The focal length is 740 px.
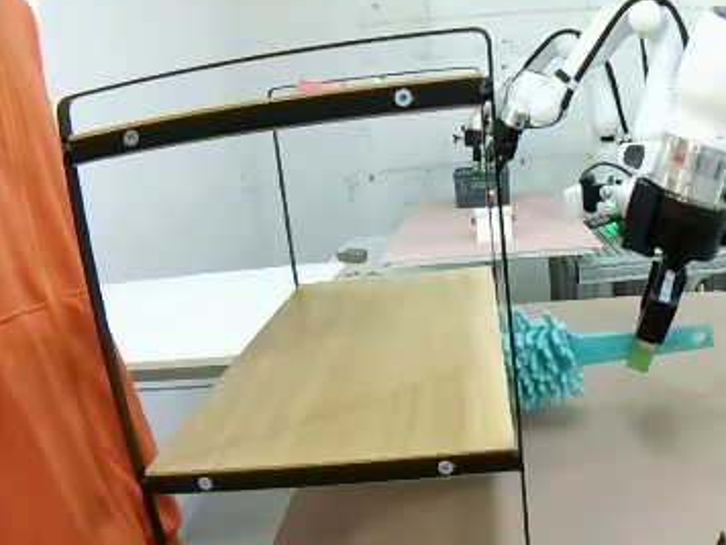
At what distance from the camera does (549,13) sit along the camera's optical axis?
137.21 inches

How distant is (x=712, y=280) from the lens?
2.012 meters

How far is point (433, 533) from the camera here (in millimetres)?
565

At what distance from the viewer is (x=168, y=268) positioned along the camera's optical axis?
8.764 ft

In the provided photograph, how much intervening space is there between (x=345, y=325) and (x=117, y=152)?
0.289m

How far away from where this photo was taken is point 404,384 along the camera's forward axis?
449 mm

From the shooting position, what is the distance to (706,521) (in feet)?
1.681

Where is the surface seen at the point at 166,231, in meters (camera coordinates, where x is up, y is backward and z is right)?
(0.159, -2.690, -0.734)

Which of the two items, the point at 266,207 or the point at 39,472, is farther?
the point at 266,207

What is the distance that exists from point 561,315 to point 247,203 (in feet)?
8.847

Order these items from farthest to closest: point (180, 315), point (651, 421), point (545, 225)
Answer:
point (545, 225), point (180, 315), point (651, 421)

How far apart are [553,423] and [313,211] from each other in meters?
3.148

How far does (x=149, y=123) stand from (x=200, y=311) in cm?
107.5

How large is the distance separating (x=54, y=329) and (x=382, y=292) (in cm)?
29.3

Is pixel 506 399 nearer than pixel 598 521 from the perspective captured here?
Yes

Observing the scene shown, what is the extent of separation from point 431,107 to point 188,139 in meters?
0.112

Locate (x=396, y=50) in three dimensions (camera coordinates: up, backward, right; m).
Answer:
(1.114, -3.593, 0.149)

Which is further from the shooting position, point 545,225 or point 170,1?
point 170,1

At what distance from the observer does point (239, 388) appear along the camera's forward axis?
484mm

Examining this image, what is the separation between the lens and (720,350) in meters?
0.843

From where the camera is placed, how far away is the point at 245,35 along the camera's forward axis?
143.55 inches

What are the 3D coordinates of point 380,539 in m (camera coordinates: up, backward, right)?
(-0.214, -0.568, 0.011)

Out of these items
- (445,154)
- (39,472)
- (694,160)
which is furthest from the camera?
(445,154)
